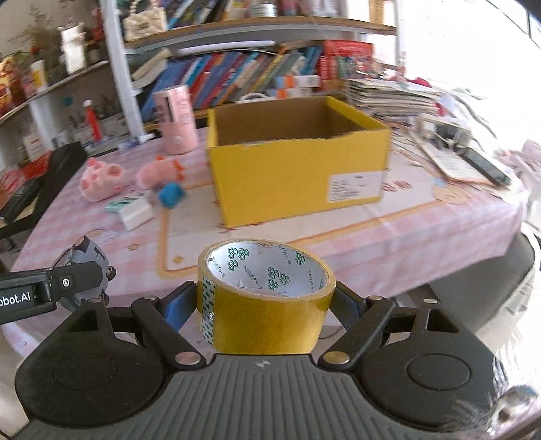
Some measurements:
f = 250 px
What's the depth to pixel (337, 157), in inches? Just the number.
11.9

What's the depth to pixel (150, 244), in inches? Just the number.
13.2

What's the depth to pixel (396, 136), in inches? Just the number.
22.1

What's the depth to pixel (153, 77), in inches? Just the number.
25.2

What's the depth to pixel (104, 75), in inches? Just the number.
30.0

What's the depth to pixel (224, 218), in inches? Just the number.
13.2

